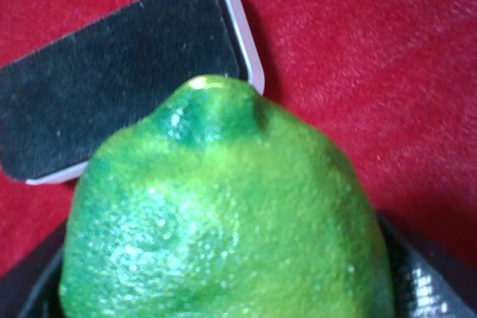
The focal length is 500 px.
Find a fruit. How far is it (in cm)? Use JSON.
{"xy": [218, 208], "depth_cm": 7.8}
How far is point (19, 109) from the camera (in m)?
0.23
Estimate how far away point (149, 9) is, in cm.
20.2
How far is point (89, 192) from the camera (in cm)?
8.6
